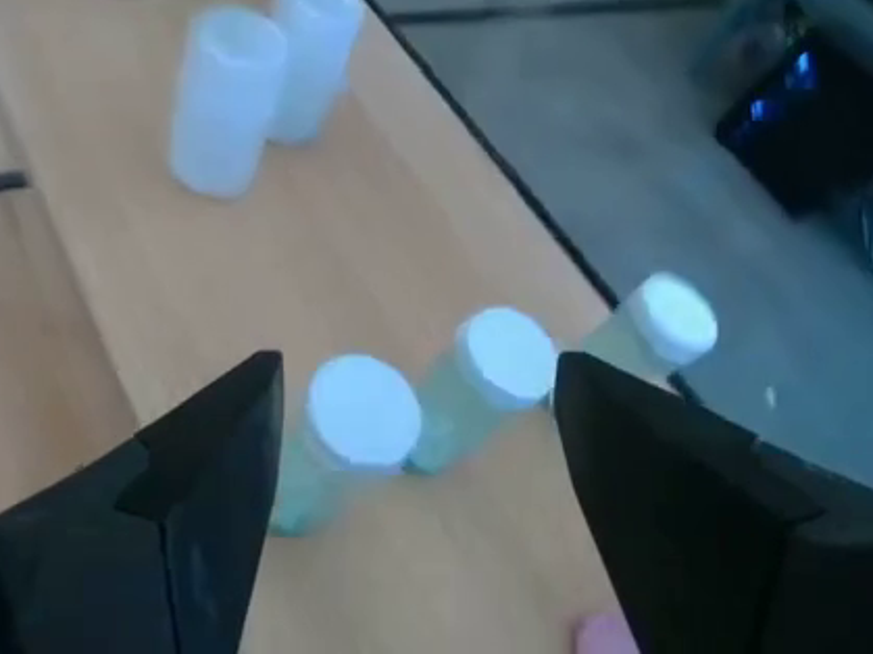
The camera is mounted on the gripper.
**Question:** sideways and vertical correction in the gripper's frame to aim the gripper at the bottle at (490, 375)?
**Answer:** 0.024 m to the right, then 0.027 m down

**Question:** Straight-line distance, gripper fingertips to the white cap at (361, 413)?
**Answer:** 0.040 m

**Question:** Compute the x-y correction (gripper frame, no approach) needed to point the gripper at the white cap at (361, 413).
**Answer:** 0.008 m to the left, then 0.024 m down

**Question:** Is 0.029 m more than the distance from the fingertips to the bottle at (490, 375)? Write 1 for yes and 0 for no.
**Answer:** 0

